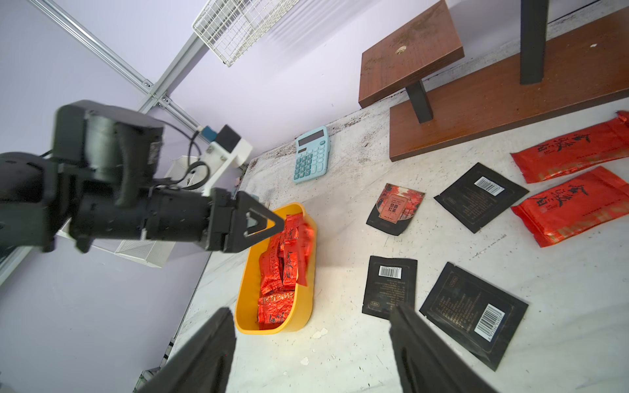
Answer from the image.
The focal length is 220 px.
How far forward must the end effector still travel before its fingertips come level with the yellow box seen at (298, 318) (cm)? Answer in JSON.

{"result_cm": 17.8}

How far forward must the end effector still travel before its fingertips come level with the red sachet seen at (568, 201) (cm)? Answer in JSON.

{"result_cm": 16.9}

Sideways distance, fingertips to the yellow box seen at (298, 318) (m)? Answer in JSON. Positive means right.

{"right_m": -0.023}

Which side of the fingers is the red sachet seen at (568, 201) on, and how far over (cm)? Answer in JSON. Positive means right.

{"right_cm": 30.6}

